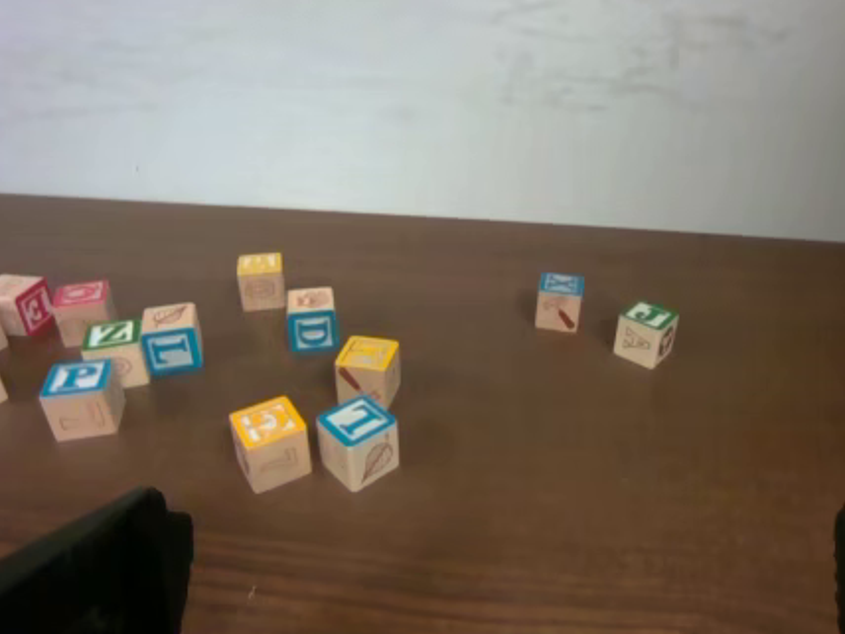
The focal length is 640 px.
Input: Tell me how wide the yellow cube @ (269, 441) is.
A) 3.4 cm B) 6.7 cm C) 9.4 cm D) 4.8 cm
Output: A
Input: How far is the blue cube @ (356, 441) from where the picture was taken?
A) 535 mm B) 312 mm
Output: B
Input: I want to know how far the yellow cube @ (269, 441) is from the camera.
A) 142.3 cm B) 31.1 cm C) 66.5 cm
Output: B
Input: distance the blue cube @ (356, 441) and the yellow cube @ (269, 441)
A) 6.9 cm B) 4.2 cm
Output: B
